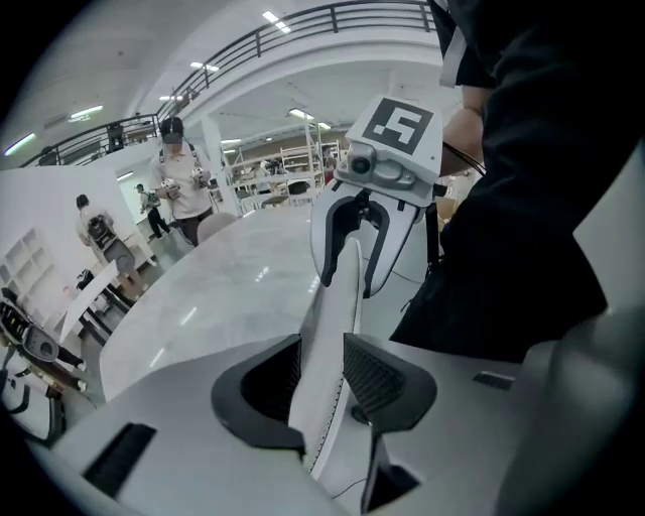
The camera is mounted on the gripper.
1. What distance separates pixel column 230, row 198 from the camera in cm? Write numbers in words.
three hundred ten centimetres
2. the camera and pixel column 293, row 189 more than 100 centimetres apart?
yep
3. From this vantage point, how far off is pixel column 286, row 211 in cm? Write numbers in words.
ninety-two centimetres
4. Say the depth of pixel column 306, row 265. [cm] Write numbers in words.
forty-six centimetres
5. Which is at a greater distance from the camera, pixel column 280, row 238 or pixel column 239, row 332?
pixel column 280, row 238
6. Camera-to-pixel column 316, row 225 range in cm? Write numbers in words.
fifteen centimetres
